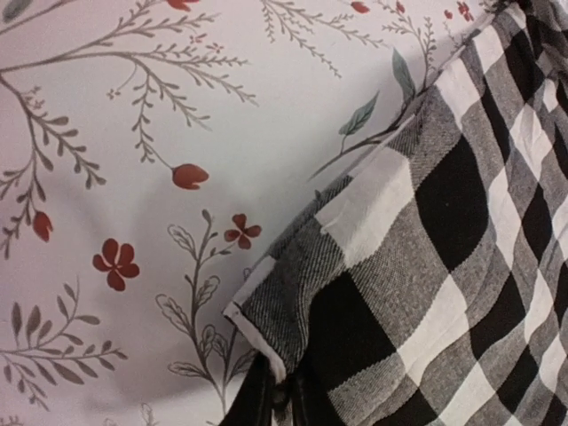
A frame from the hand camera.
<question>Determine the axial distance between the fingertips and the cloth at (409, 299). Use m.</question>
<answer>0.023</answer>
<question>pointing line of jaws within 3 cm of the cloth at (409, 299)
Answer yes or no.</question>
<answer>no</answer>
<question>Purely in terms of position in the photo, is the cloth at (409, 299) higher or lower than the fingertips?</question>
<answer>higher</answer>
